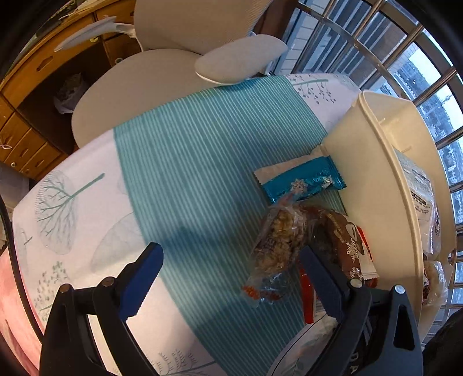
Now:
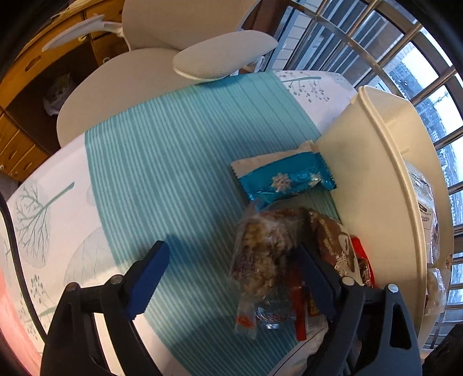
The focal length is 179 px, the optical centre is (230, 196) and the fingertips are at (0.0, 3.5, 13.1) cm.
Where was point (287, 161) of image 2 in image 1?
[302, 167]
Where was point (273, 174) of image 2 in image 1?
[291, 180]
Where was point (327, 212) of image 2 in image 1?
[336, 208]
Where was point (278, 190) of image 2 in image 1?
[296, 193]
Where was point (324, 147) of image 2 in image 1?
[331, 148]
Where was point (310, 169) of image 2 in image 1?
[323, 172]
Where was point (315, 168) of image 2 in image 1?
[327, 171]
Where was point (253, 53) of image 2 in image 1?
[266, 59]
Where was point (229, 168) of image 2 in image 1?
[253, 174]
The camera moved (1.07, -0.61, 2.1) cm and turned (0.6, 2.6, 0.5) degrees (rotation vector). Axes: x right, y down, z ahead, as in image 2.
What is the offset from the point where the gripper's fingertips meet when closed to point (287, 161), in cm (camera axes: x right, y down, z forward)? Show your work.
In image 1: (302, 167)
Lens distortion: small
Corrected for the turn = (302, 167) rotated by (-0.6, -2.6, -0.5) degrees = (292, 169)
Disparity in y = 169 - 161 = 8 px, too small to triangulate
Estimated depth ~ 13.1 cm
Right of the camera = (x - centre x) * depth / focal length = (287 - 230) * 13.1 / 179 = 4.2 cm
Down from the camera = (y - centre y) * depth / focal length = (161 - 196) * 13.1 / 179 = -2.6 cm
From the fingertips = (right, down, depth) - fingertips = (4.2, -2.6, 13.1) - (0.0, 3.5, 13.1) = (4.2, -6.1, 0.0) cm
Between the fingers? no
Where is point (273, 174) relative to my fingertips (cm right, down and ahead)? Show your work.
In image 1: (291, 180)
Lens distortion: small
Corrected for the turn = (291, 180) rotated by (-0.6, -2.6, -0.5) degrees = (282, 182)
Disparity in x = 282 - 273 = 9 px, too small to triangulate
Estimated depth ~ 12.9 cm
Right of the camera = (x - centre x) * depth / focal length = (273 - 230) * 12.9 / 179 = 3.1 cm
Down from the camera = (y - centre y) * depth / focal length = (174 - 196) * 12.9 / 179 = -1.6 cm
From the fingertips = (right, down, depth) - fingertips = (3.1, -1.6, 12.9) - (0.0, 3.5, 13.1) = (3.1, -5.1, -0.2) cm
Between the fingers? no
